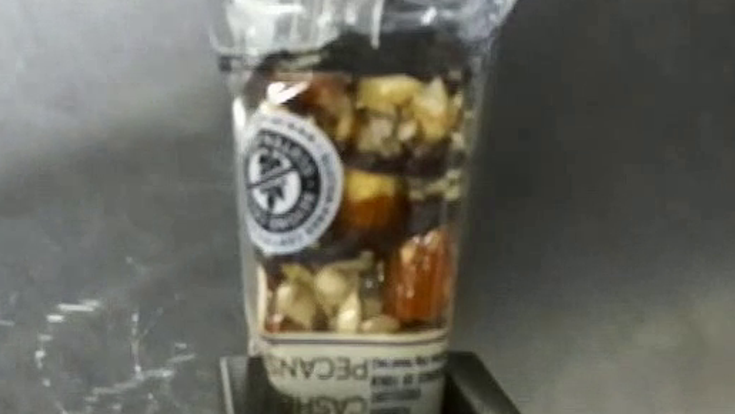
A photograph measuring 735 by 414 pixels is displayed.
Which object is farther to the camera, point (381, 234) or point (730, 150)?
point (730, 150)

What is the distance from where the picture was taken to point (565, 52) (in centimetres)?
19.4

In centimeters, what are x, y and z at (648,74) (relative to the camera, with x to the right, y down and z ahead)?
(4.7, -2.2, 19.5)

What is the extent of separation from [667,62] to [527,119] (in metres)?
0.024

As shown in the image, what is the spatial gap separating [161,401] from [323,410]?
0.237 feet

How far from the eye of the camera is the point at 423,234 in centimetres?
14.6

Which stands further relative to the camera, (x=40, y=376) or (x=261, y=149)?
(x=40, y=376)

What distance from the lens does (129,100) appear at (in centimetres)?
19.4

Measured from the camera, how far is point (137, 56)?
0.191 metres

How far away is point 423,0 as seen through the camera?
0.136 metres

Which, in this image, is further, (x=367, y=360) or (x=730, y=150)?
(x=730, y=150)

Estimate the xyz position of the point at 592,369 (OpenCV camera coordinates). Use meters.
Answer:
(0.043, 0.032, 0.214)

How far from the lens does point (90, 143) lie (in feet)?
0.642

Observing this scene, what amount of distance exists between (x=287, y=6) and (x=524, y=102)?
0.239 ft

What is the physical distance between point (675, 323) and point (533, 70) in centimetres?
5.6

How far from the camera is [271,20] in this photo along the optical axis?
0.446ft

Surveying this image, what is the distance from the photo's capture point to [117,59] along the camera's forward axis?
7.52 inches
